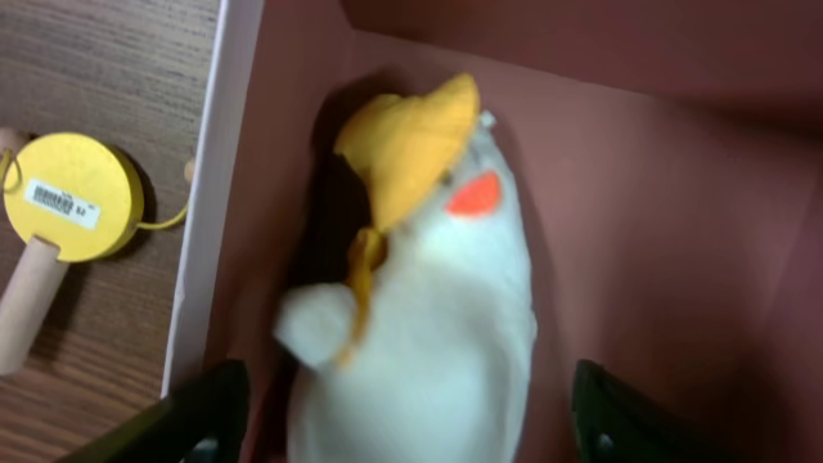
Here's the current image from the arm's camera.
Looking at the image, is the wooden handle at <39, 275> to the left or to the right of the gripper's fingertips?
[A] right
[B] left
[B] left

Toward which side edge of the image should the yellow disc rattle at <72, 190> be moved to line up with the gripper?
[A] left
[B] right
[B] right

To drag the wooden handle at <39, 275> across to the yellow disc rattle at <72, 190>, does it go up or down in the image?
[A] down
[B] up
[B] up

